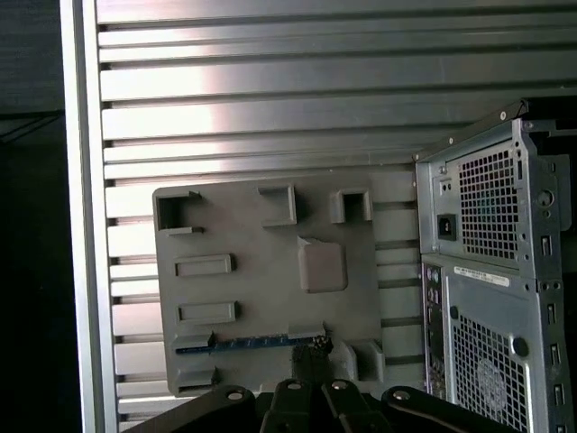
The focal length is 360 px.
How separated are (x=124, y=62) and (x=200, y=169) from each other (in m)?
0.136

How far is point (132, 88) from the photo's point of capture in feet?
1.192

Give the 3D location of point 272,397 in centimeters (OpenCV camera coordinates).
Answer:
(-0.5, 5.5, 11.1)

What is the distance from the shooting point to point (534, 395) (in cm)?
20.4

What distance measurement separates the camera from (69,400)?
1.163 meters

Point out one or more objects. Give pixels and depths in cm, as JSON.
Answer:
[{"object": "grey fixture plate", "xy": [271, 308], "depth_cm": 35.5}, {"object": "computer case", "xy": [496, 289], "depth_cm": 23.3}]

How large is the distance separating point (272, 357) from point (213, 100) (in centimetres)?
26.7

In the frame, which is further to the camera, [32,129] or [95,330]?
[32,129]

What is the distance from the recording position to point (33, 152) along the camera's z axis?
1.177m

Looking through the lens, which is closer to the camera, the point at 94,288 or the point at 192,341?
the point at 192,341

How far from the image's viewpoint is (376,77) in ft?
1.204

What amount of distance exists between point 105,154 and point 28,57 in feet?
3.880

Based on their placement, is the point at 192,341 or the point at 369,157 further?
the point at 369,157

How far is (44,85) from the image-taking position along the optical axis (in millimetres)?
1187

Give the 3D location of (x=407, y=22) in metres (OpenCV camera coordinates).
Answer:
(0.125, -0.207, 0.368)

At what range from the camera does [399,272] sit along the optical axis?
367 mm

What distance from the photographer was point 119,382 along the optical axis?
14.21 inches

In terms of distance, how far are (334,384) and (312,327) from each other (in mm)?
237
